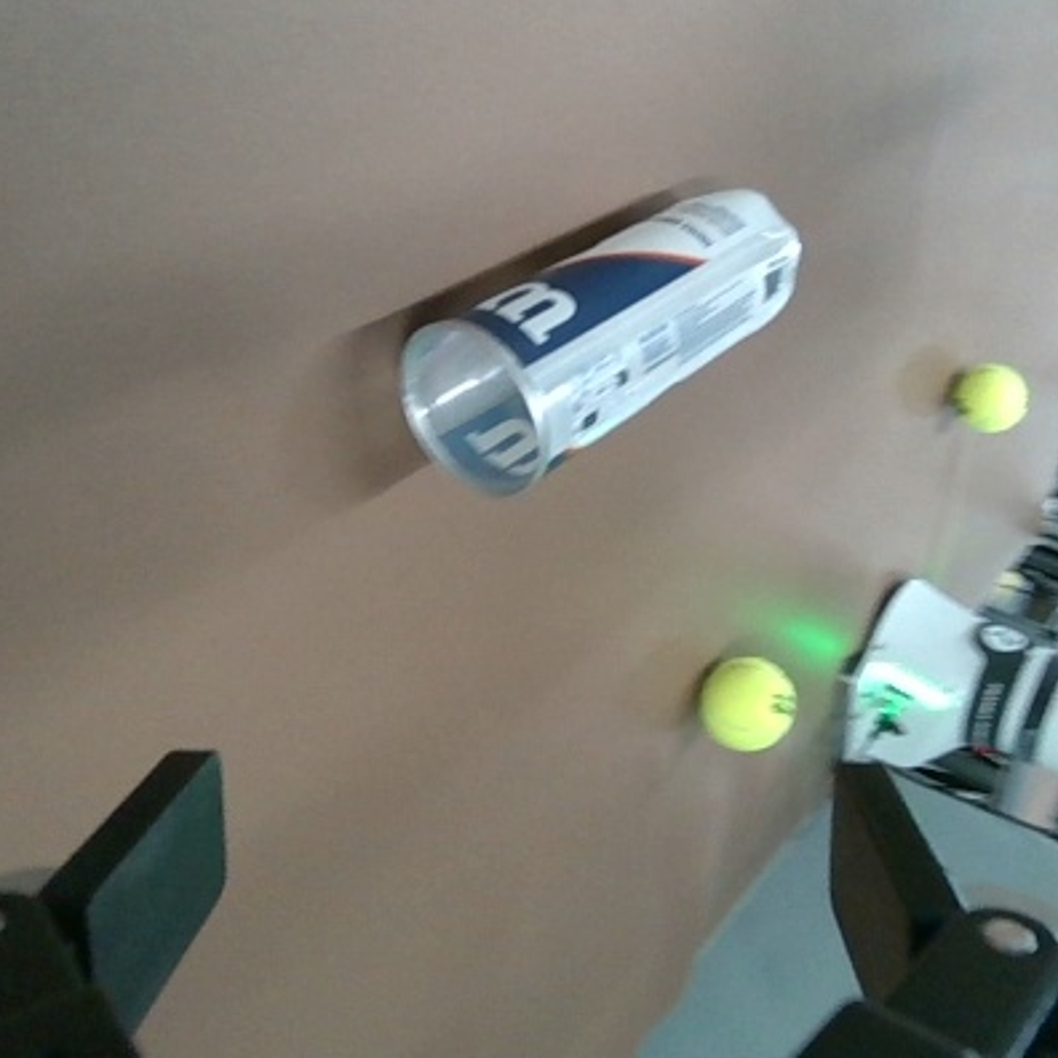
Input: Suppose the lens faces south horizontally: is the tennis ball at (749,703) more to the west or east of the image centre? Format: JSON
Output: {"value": "west"}
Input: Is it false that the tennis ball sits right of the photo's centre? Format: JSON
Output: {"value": "no"}
